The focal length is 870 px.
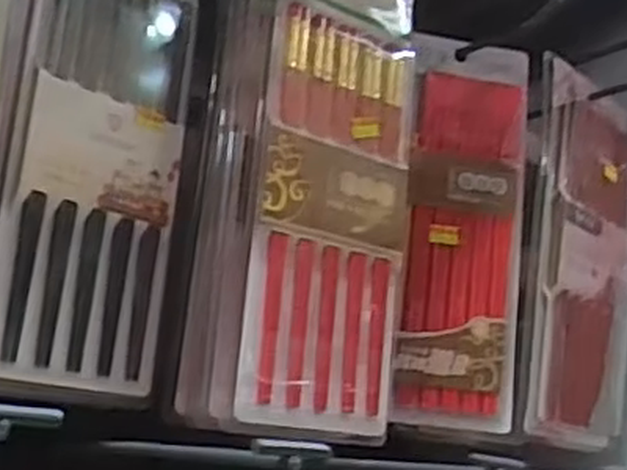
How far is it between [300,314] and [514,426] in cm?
20.5

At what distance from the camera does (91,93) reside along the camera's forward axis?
488mm

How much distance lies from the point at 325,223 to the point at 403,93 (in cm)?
12.5

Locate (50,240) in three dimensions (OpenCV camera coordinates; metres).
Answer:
(-0.142, 0.003, 0.467)

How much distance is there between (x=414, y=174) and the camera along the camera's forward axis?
62.0 cm

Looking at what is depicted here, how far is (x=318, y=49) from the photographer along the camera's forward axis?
0.55 m

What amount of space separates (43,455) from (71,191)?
0.722ft

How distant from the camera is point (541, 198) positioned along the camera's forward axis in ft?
2.19

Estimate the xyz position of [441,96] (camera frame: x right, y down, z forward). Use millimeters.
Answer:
(93, -101, 641)

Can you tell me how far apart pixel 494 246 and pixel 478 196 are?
0.04m

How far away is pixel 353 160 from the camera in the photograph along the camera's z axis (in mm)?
544

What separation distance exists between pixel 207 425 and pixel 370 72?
0.823ft

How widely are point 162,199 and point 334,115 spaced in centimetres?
12.1

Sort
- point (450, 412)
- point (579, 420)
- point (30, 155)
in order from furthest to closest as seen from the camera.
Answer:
point (579, 420) → point (450, 412) → point (30, 155)

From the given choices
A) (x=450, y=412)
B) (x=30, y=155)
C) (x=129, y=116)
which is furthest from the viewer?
(x=450, y=412)

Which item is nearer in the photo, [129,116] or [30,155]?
[30,155]

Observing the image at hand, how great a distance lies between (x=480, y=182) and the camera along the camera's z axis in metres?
0.63

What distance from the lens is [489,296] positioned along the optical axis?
62.0 centimetres

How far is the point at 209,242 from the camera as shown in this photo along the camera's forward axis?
1.752 ft

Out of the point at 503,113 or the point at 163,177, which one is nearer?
the point at 163,177

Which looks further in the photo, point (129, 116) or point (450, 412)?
point (450, 412)

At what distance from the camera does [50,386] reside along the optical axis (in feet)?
1.52

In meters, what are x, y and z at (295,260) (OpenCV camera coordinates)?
(-0.011, 0.015, 0.512)
